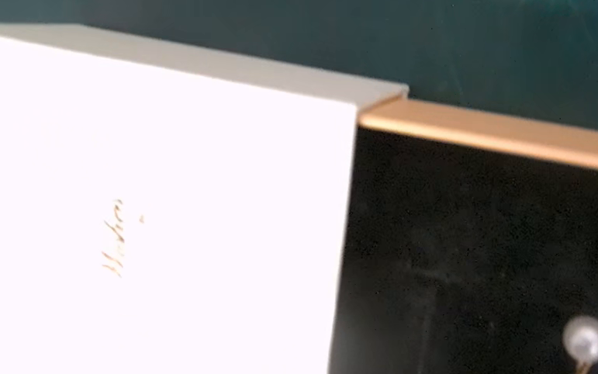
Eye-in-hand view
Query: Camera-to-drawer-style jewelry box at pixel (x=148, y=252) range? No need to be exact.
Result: 12 cm
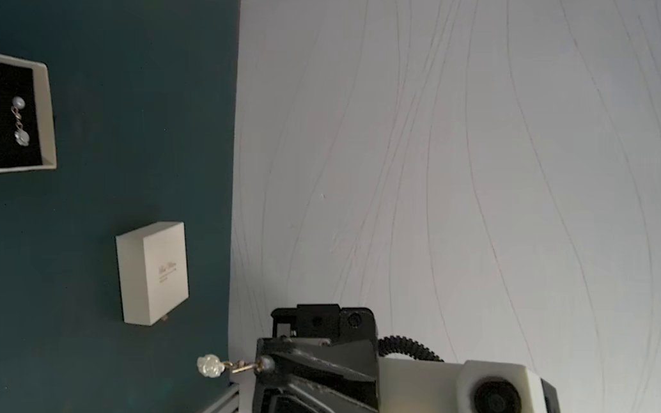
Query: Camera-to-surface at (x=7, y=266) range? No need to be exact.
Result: 28 cm
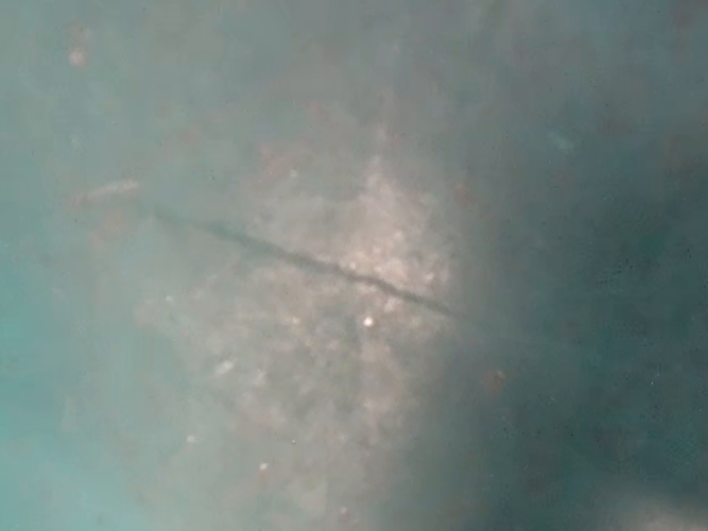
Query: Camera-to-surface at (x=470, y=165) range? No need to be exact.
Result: 8 cm
